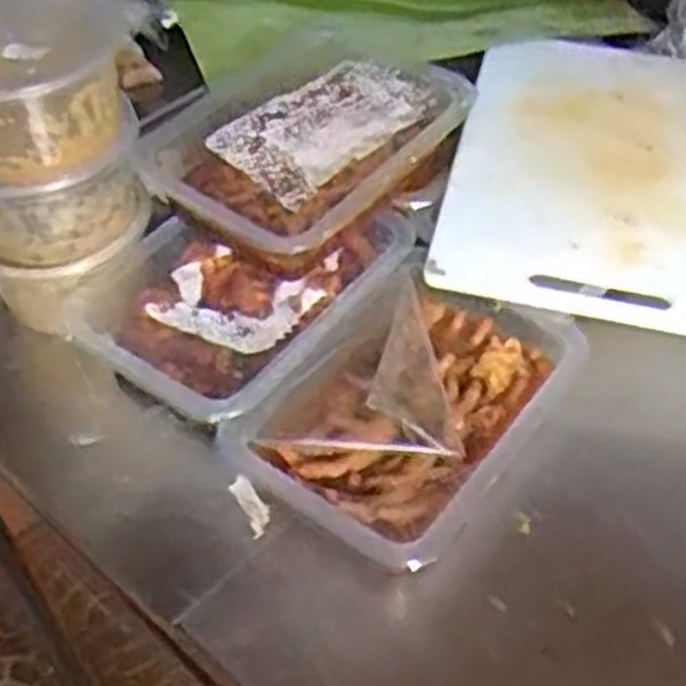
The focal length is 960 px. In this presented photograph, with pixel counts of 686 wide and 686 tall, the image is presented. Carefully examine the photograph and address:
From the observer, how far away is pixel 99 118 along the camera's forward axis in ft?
1.78

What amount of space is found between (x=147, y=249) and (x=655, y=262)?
0.32 metres

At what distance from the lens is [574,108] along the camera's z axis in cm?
68.9

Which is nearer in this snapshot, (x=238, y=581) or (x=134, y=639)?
(x=238, y=581)

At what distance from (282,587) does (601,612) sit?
17.2 cm

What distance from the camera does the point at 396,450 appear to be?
0.53 metres

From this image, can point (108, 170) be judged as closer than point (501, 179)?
Yes

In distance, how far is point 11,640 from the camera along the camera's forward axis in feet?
4.42

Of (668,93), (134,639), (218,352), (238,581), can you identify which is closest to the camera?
(238,581)

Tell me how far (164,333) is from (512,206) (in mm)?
232

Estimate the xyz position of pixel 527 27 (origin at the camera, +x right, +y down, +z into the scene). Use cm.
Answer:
(14.4, -24.3, 75.5)

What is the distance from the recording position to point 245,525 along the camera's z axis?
0.53 metres

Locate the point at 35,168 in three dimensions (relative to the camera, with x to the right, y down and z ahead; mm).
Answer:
(-164, -93, 533)

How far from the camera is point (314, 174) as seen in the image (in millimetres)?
595

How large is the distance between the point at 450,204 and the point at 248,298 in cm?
14.4

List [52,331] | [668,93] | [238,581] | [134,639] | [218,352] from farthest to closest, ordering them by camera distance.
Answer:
1. [134,639]
2. [668,93]
3. [52,331]
4. [218,352]
5. [238,581]

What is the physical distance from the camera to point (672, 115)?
0.69 meters

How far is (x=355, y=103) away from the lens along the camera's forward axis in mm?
623

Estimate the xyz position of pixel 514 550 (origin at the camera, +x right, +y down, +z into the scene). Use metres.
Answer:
(0.096, 0.116, 0.526)

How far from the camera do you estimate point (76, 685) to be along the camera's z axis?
1.26 metres

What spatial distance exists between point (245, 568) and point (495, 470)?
14.7 cm

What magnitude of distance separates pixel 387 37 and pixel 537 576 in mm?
404

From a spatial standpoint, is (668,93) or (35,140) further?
(668,93)
